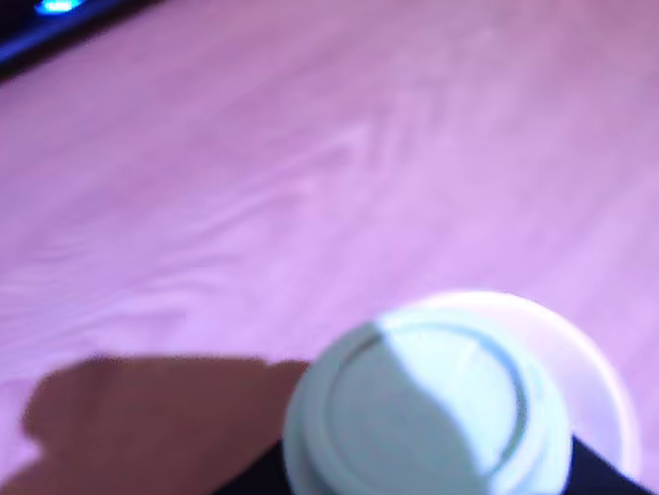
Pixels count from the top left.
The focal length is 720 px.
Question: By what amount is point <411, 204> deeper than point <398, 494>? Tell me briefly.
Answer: Point <411, 204> is 9.8 inches farther back.

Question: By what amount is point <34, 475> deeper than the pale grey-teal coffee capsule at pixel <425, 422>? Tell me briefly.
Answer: Point <34, 475> is 6.9 inches farther back.

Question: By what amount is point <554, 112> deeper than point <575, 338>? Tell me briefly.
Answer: Point <554, 112> is 5.8 inches farther back.

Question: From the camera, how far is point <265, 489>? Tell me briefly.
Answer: Close to 3.6 inches.

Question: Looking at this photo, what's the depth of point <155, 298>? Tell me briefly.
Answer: It's roughly 11.6 inches from the lens.

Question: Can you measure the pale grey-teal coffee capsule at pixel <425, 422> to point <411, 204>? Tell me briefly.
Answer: The distance is about 9.7 inches.

